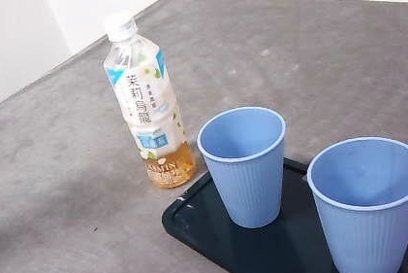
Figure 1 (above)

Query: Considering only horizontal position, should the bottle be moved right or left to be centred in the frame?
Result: right
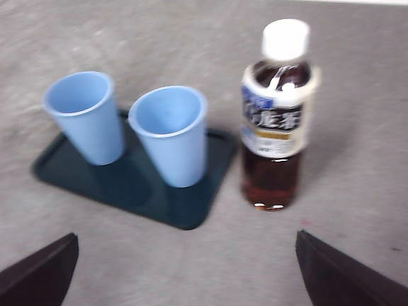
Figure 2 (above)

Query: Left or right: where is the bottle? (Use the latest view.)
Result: right
